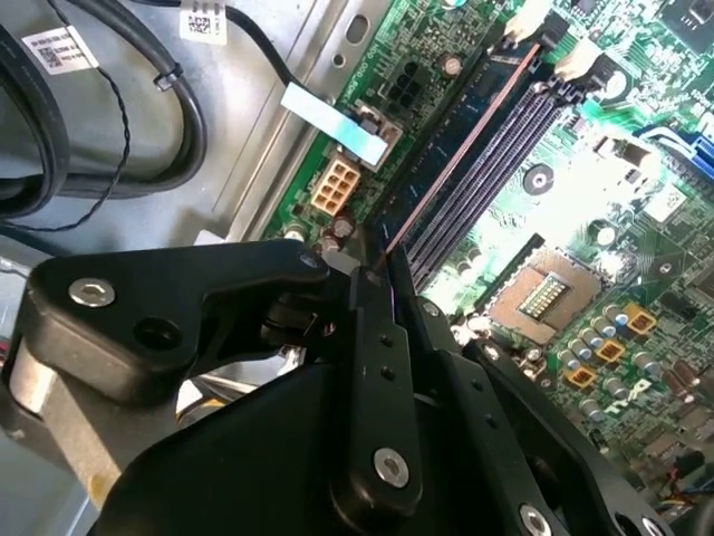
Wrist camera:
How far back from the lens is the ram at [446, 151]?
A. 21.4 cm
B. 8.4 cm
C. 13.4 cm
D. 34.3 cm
C.
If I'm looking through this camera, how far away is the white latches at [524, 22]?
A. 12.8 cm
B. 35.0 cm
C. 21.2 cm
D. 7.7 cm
A.
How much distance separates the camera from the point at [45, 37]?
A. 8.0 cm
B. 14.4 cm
B.
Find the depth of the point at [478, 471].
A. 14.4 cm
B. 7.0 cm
B.
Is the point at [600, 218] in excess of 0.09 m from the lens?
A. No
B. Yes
B.
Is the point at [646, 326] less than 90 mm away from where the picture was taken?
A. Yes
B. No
B.
